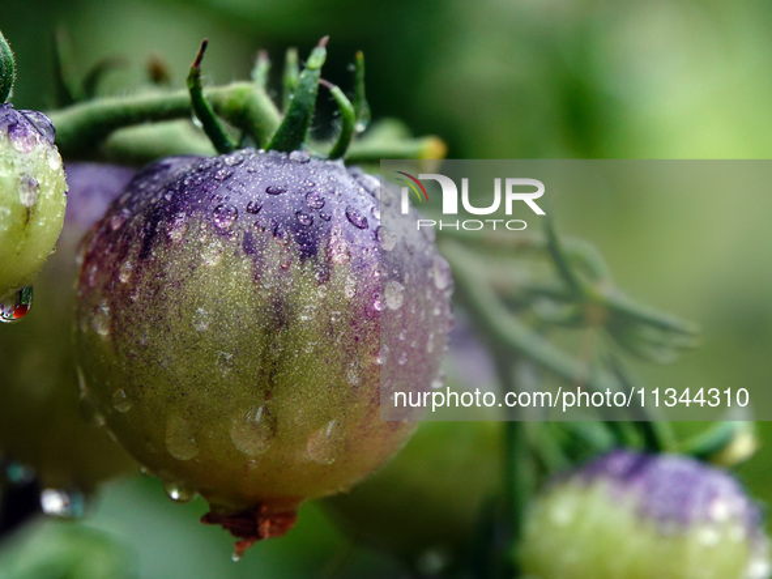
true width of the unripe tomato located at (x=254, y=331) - 30 millimetres
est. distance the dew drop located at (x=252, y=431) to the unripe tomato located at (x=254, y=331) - 8 millimetres
